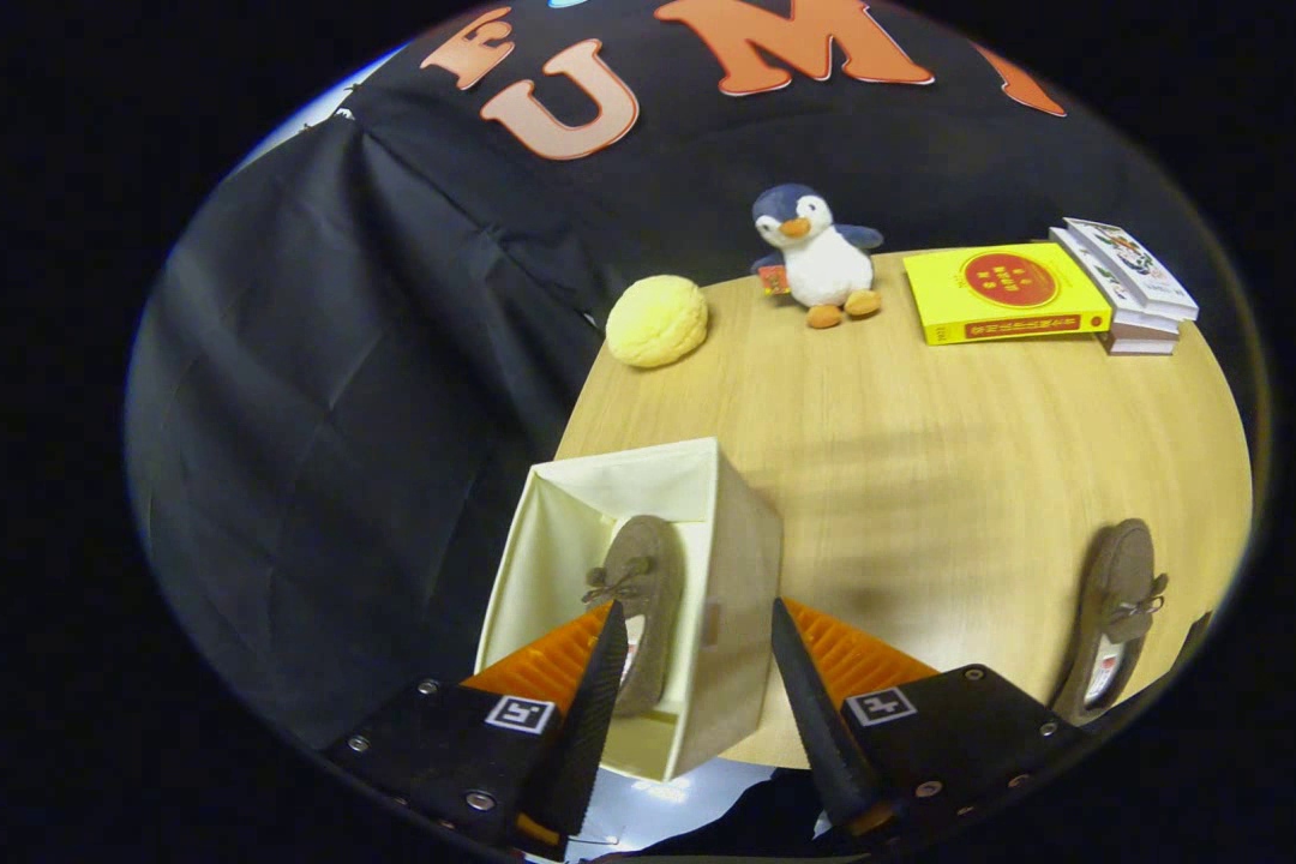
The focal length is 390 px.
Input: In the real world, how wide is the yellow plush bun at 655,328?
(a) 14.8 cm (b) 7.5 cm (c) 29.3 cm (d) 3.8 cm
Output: (a)
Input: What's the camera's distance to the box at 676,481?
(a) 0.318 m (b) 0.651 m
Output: (a)
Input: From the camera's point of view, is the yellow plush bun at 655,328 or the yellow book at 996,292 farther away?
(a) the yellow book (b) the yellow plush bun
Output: (b)
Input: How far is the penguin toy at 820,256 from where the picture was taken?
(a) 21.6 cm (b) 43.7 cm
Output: (b)
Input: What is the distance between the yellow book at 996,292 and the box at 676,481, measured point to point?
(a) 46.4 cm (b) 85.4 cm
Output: (a)
